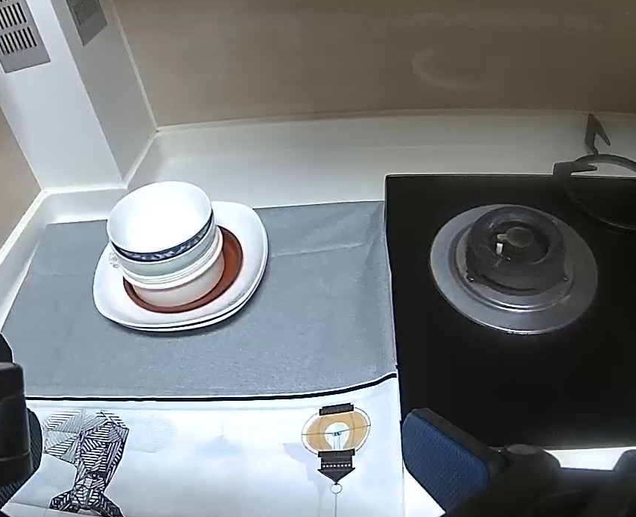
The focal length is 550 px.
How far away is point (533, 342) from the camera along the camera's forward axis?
54.9 cm

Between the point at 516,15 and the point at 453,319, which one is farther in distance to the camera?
the point at 516,15

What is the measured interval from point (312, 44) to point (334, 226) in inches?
10.30

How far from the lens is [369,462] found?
474mm

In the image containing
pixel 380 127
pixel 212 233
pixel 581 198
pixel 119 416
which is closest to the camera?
pixel 119 416

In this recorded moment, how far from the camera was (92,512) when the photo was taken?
17.41 inches

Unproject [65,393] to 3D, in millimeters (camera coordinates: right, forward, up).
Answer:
(-278, 562, -151)

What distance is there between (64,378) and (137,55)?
0.486 m

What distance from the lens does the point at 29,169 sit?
0.746 meters

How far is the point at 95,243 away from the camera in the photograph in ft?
2.437

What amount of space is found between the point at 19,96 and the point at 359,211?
489 mm

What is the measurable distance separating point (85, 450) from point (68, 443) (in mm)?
22

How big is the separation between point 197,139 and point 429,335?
493mm

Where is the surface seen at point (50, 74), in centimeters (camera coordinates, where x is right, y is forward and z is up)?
(-34.2, 64.2, 24.8)

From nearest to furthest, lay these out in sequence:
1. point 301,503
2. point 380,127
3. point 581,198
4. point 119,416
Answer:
point 301,503 → point 119,416 → point 581,198 → point 380,127

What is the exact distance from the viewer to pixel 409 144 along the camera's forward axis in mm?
814

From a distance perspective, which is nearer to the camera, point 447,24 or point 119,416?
point 119,416

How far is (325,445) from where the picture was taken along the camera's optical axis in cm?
49.3

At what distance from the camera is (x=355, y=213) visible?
71.7 cm

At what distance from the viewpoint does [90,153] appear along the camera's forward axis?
28.90 inches

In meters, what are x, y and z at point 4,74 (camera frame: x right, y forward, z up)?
(-0.414, 0.639, 0.257)

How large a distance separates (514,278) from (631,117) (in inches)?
15.45

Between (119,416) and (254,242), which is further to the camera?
(254,242)
